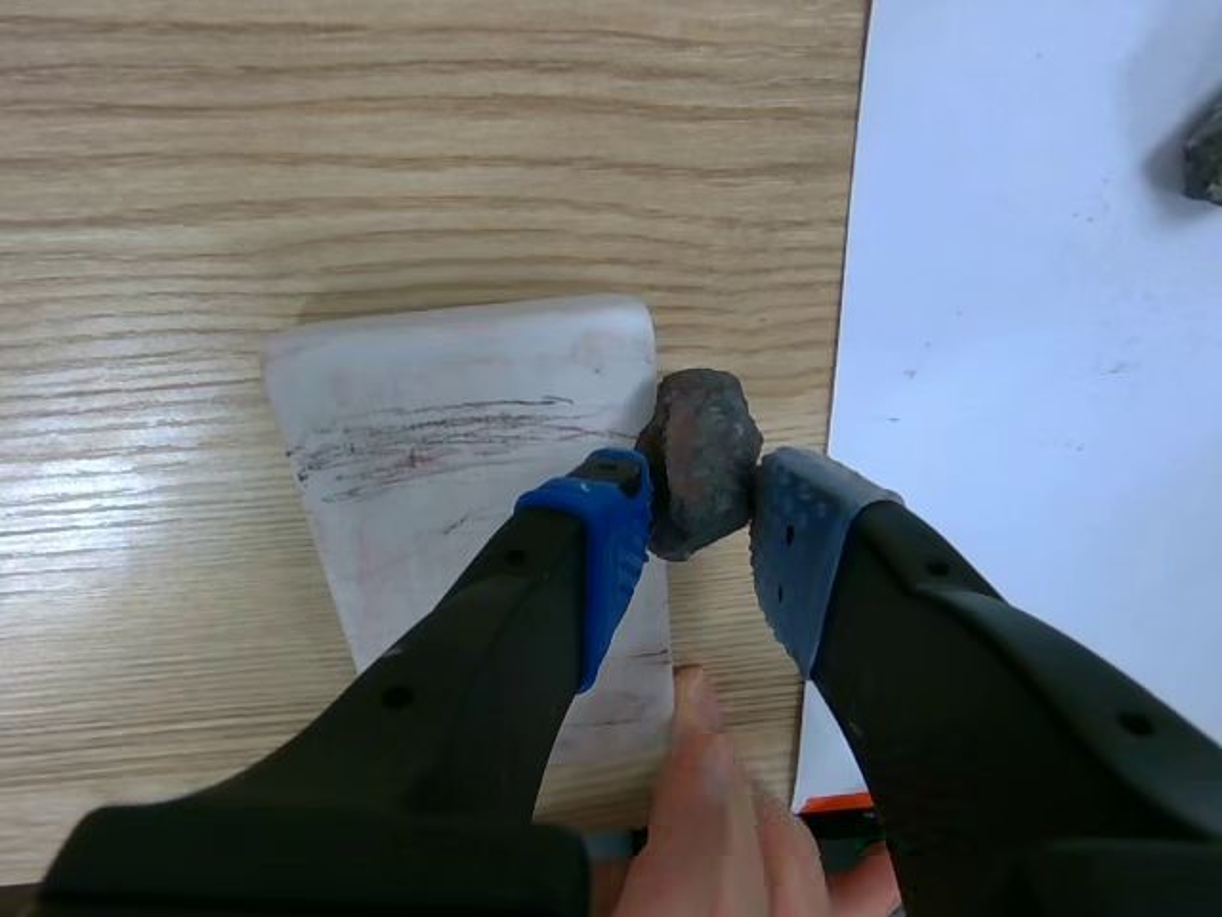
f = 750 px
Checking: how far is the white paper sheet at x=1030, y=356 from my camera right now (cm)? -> 13.8 cm
